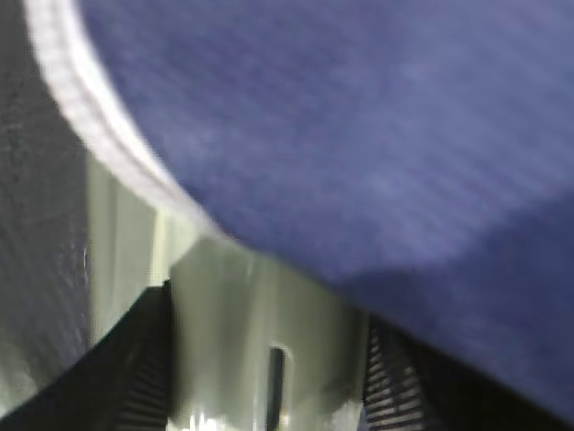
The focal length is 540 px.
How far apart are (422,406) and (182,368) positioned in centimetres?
4.8

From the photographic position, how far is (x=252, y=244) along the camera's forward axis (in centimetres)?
9.6

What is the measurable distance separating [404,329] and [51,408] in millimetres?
56

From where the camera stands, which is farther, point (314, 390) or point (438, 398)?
point (314, 390)

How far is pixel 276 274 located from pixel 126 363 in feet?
0.092

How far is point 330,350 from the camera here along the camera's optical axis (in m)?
0.099

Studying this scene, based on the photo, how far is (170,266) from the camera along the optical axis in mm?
106

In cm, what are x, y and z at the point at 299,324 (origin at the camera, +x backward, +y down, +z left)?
(-9.6, 1.9, -0.2)

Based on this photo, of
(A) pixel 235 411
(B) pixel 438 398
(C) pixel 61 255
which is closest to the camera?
(B) pixel 438 398

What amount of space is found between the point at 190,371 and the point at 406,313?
4.1 cm

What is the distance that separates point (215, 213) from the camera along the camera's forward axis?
96 millimetres

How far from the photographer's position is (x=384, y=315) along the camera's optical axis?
0.325ft

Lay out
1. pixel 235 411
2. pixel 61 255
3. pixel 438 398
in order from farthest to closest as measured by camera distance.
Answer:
pixel 61 255 → pixel 235 411 → pixel 438 398

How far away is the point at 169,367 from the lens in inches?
4.08

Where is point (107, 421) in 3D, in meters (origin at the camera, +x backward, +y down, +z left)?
(-0.070, 0.026, 0.023)

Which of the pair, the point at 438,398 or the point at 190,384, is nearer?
the point at 438,398

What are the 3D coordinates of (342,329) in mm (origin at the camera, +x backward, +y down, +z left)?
(-100, 21, -10)

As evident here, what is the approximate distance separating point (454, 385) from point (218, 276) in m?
0.042

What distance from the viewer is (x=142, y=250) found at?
4.93 inches

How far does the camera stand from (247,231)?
0.095m

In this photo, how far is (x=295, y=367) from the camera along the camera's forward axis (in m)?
0.097

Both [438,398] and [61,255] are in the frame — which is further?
[61,255]

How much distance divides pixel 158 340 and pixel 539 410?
0.060m
